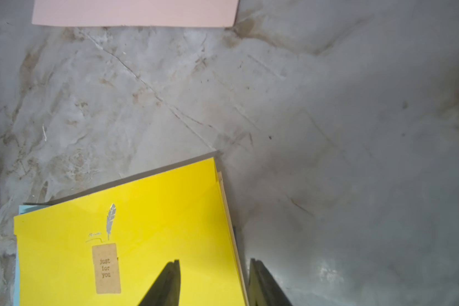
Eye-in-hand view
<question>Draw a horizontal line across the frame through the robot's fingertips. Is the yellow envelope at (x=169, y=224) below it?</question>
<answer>No.</answer>
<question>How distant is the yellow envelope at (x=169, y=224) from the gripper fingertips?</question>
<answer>5.1 cm, roughly.</answer>
